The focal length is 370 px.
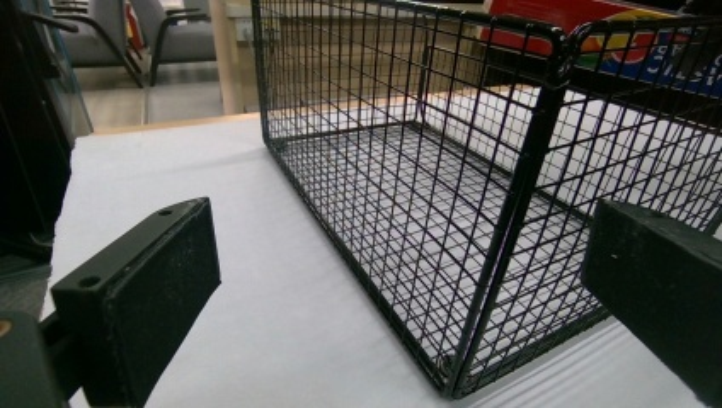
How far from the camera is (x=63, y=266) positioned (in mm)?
248

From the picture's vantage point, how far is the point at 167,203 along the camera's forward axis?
1.039 ft

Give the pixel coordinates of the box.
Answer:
[629,51]

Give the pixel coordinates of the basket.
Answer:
(443,196)
